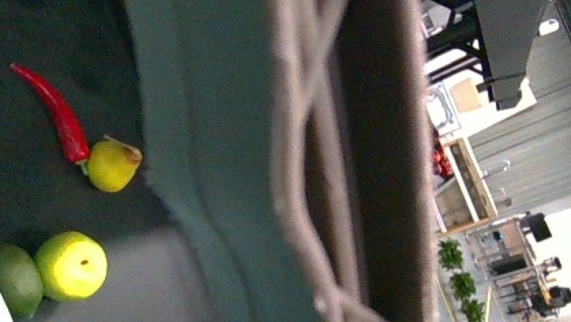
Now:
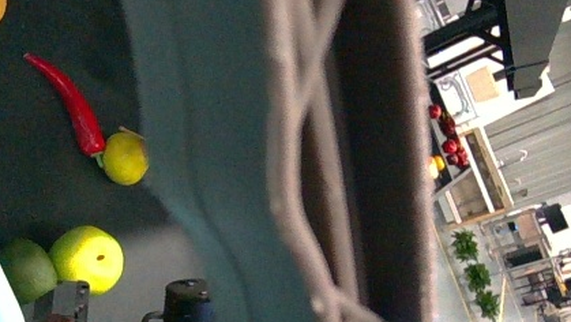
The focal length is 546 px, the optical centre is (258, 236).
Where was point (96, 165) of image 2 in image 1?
[80, 173]
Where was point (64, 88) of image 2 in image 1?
[50, 97]
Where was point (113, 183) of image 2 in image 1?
[98, 190]
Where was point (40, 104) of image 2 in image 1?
[25, 113]
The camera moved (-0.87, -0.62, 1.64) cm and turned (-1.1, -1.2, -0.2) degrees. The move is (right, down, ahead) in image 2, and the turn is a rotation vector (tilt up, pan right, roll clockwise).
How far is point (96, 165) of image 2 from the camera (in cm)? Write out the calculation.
Match in image 1: (80, 173)
Lens distortion: small
Without the rotation = (80, 173) rotated by (1.1, 1.2, 0.2) degrees = (92, 162)
Parallax in x = 92 - 96 = -4 px, too small to triangulate
Depth: about 71.0 cm
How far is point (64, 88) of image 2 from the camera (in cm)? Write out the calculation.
Match in image 1: (50, 97)
Lens distortion: small
Without the rotation = (50, 97) rotated by (1.1, 1.2, 0.2) degrees = (62, 86)
Parallax in x = 62 - 64 = -2 px, too small to triangulate
Depth: about 68.7 cm
